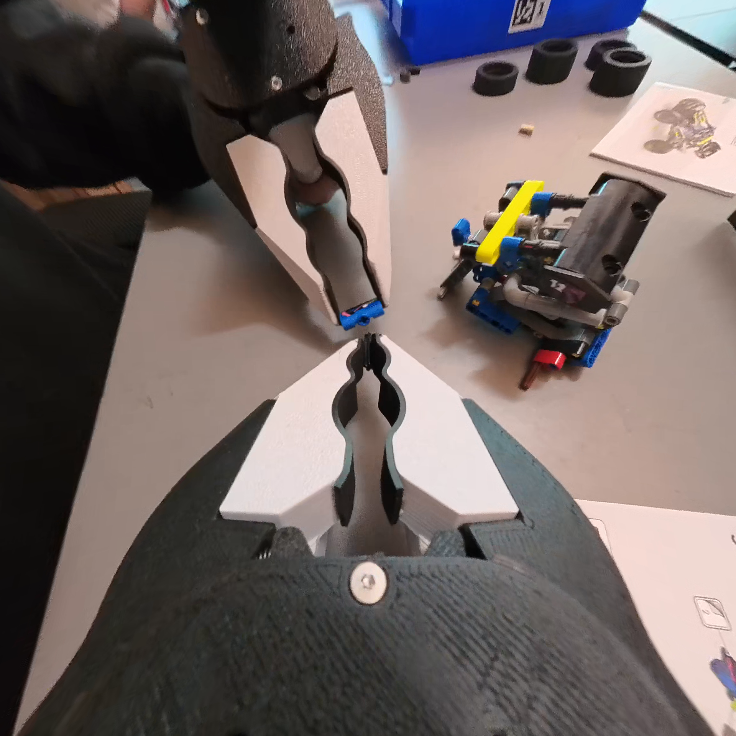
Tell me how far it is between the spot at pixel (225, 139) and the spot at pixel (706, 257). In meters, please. 0.299 meters
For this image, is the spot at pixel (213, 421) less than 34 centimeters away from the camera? yes
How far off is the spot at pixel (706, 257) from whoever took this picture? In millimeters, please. 203 millimeters
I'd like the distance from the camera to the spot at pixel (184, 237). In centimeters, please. 25.9 centimeters
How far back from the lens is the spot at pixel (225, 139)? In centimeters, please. 15.1 centimeters
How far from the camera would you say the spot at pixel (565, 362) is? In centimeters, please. 17.7 centimeters
